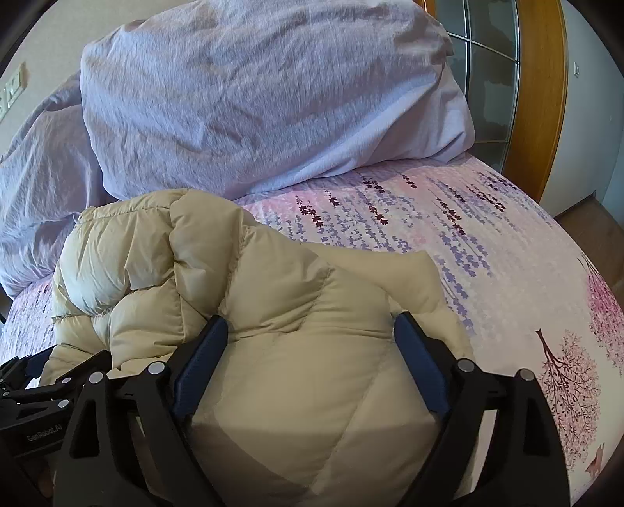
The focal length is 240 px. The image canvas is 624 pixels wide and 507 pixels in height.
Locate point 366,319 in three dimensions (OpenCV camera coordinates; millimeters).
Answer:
(26, 31, 110)

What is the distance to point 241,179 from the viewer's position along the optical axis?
0.286 m

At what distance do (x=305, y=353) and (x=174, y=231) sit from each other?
0.083 m

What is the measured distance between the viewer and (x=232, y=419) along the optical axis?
7.6 cm

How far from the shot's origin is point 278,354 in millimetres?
98

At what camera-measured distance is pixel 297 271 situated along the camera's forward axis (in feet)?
0.365

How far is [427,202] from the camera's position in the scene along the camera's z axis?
27.1 centimetres

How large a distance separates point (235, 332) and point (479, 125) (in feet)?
4.239

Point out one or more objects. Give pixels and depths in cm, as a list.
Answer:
- lilac pillow (254, 98): 22.3 cm

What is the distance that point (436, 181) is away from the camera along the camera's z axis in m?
0.307

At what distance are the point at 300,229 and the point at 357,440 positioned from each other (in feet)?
0.697

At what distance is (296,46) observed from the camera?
7.79 inches

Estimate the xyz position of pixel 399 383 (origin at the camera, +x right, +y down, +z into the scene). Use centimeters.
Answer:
(3.9, 5.7, 8.9)

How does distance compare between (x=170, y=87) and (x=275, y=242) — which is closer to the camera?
(x=275, y=242)

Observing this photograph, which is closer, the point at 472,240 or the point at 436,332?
the point at 436,332

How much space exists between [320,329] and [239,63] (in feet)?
0.908

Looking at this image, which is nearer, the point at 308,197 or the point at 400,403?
the point at 400,403

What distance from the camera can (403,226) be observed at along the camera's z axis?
0.243 metres
